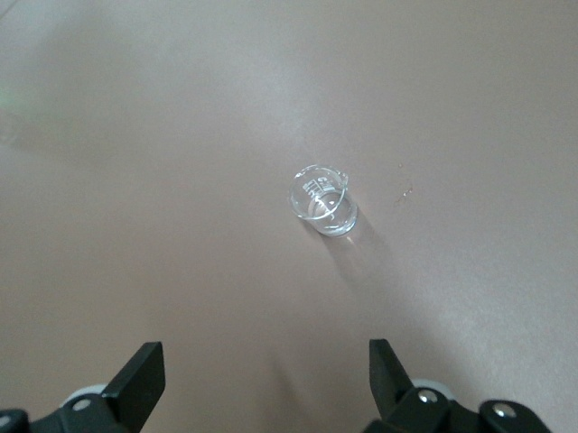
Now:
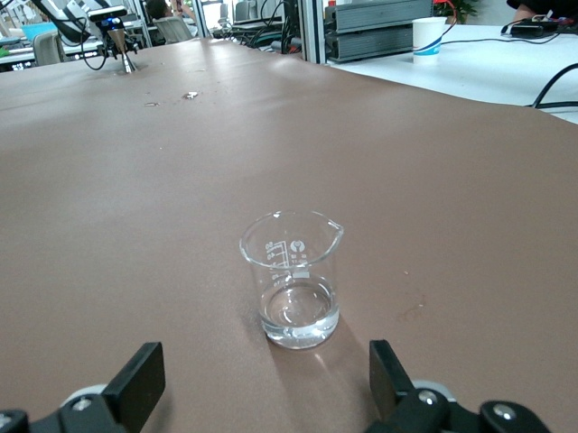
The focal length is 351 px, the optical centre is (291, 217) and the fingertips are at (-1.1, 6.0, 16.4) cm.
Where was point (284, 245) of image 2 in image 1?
[313, 181]
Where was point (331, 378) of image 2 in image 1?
[358, 250]
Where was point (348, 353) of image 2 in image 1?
[365, 233]
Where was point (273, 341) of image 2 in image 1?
[322, 234]
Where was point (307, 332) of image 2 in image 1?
[342, 229]
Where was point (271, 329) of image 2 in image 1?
[320, 228]
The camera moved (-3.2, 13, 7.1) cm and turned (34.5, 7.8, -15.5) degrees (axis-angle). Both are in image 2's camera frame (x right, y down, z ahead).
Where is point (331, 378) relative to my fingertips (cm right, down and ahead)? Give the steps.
Match in image 1: (358, 250)
Lens distortion: small
Without the rotation = (358, 250) rotated by (-34.5, -7.8, 15.5) degrees = (272, 522)
Parallax in y = 522 − 378 = 144 px
Pixels from centre = 522 − 217 = 305 px
Depth = (focal length × move down − pixels from centre × move ahead) ÷ parallax = (351 × 13 − 305 × 7.1) ÷ 144 = (4563 − 2165.5) ÷ 144 = 2397.5 ÷ 144 = 16.6 cm
Right of the camera = (x − centre x) × depth ÷ focal length = (331 − 291) × 16.6 ÷ 351 = 1.9 cm
Down from the camera = (y − centre y) × depth ÷ focal length = (378 − 217) × 16.6 ÷ 351 = 7.6 cm
From the fingertips = (right, down, depth) − fingertips = (1.9, 7.6, 16.6) − (-1.1, 6.0, 16.4) = (3.0, 1.6, 0.2) cm
Between the fingers? maybe
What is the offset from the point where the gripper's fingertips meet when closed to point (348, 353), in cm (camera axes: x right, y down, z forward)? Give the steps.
Match in image 1: (365, 233)
Lens distortion: small
Without the rotation = (365, 233) rotated by (-34.5, -7.8, 15.5) degrees = (285, 496)
Parallax in y = 496 − 353 = 143 px
Pixels from centre = 496 − 217 = 279 px
Depth = (focal length × move down − pixels from centre × move ahead) ÷ parallax = (351 × 13 − 279 × 7.1) ÷ 143 = (4563 − 1980.9) ÷ 143 = 2582.1 ÷ 143 = 18.1 cm
Right of the camera = (x − centre x) × depth ÷ focal length = (348 − 291) × 18.1 ÷ 351 = 2.9 cm
Down from the camera = (y − centre y) × depth ÷ focal length = (353 − 217) × 18.1 ÷ 351 = 7.0 cm
From the fingertips = (right, down, depth) − fingertips = (2.9, 7.0, 18.1) − (-1.1, 6.0, 16.4) = (4.0, 1.0, 1.7) cm
Between the fingers? maybe
